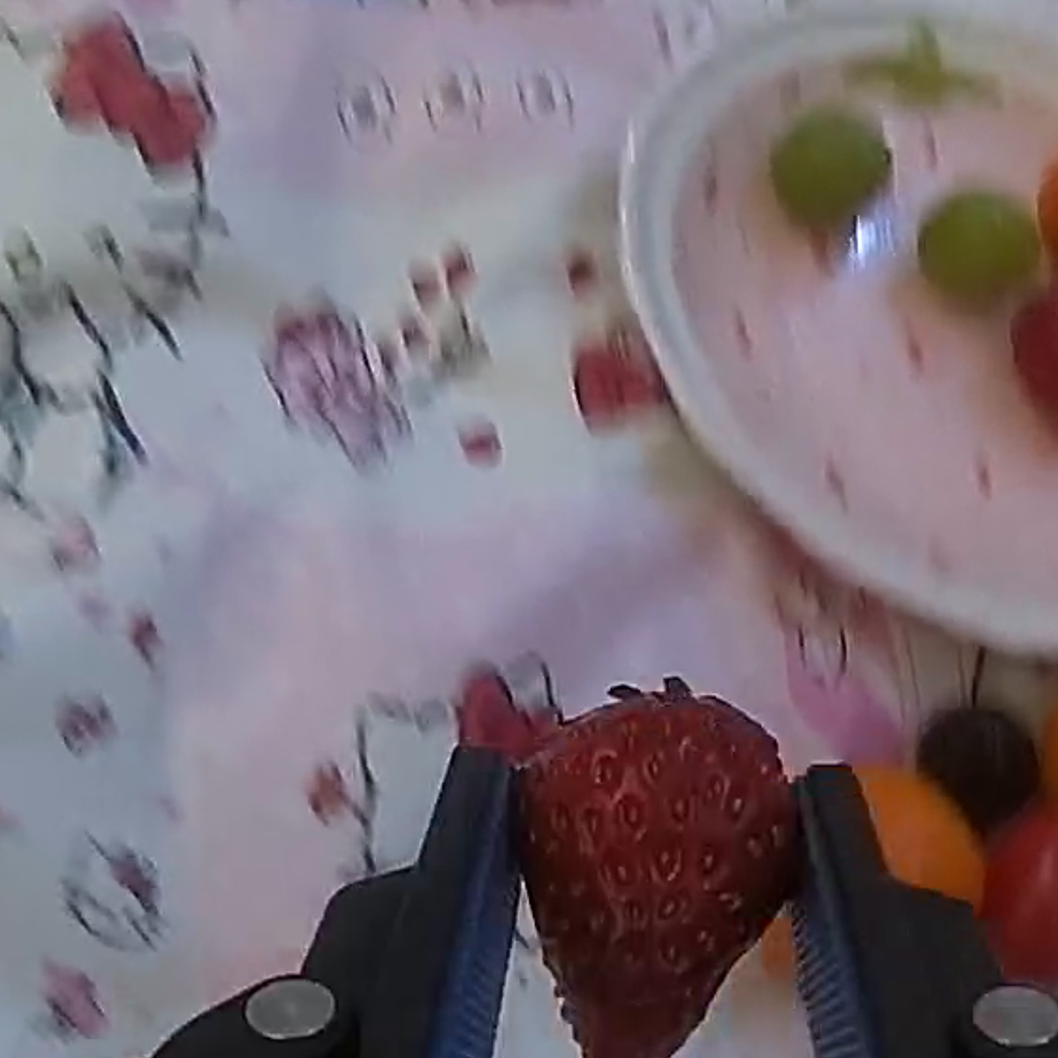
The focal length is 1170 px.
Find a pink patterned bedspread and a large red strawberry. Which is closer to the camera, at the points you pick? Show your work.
Pink patterned bedspread: pixel (68, 390), depth ≈ 22.6 cm
Large red strawberry: pixel (656, 817), depth ≈ 10.4 cm
Comparison: 10.4 < 22.6
Closer to the camera: large red strawberry
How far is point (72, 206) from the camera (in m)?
0.229
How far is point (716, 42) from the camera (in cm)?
28.5
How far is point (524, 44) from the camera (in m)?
0.284
